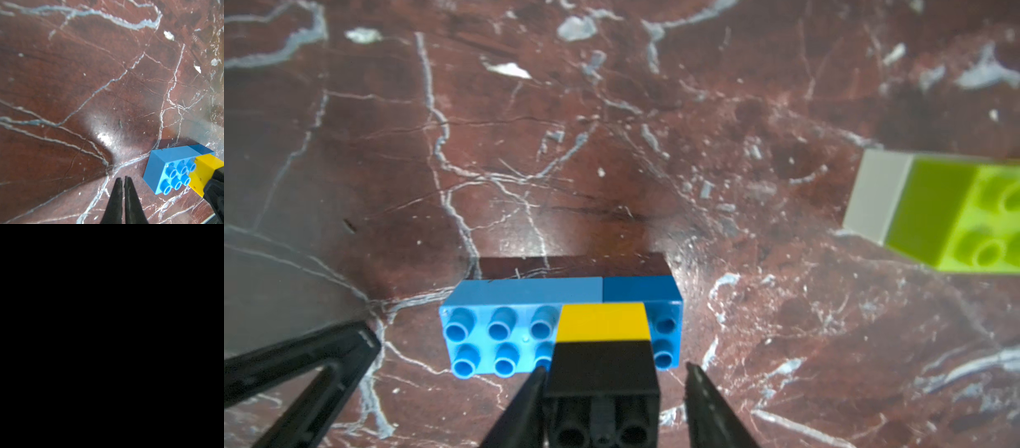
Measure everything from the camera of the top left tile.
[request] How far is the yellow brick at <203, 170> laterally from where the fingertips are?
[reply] Right by 9 cm.
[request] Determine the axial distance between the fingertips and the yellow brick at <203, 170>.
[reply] 3 cm.
